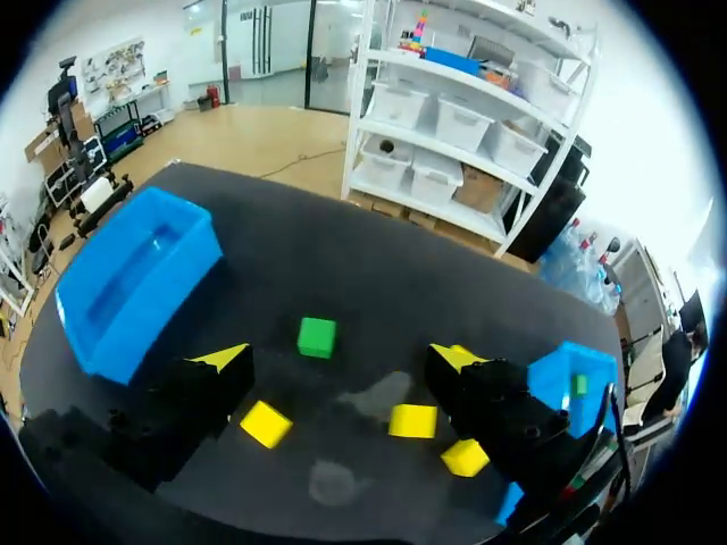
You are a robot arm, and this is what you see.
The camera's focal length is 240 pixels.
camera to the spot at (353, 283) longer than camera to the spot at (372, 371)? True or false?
True

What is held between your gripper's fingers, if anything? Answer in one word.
Nothing

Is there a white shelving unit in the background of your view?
Yes, a white shelving unit stands behind the table.

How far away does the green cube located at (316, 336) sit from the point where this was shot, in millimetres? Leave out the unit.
206

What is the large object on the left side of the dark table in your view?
It is a blue open-topped bin.

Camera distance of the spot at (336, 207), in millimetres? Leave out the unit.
359

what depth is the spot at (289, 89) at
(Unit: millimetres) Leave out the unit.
2629

